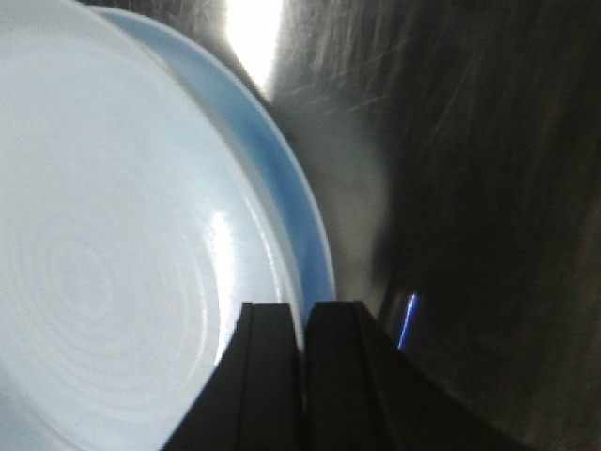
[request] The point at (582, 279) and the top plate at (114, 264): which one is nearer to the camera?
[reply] The point at (582, 279) is in front.
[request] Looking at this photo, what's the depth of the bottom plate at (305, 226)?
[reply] About 15.3 cm.
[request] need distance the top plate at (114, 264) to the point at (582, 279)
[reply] 14.9 cm or so.
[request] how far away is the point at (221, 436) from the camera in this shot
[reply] Maybe 6.9 cm.
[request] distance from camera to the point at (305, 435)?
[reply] Close to 7.3 cm.
